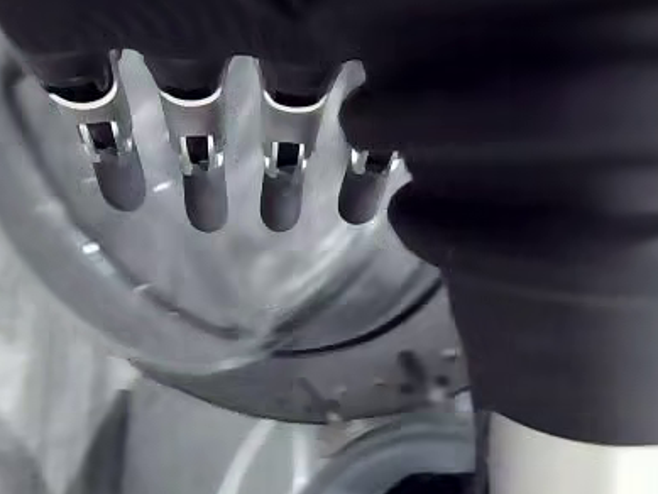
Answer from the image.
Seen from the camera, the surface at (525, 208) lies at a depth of 5.8 cm.
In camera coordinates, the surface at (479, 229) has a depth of 6.2 cm.
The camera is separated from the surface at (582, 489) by 6.7 cm.
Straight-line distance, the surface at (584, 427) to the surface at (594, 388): 0.7 cm.
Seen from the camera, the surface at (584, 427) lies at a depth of 6.5 cm.
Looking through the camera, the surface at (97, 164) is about 15.3 cm away.
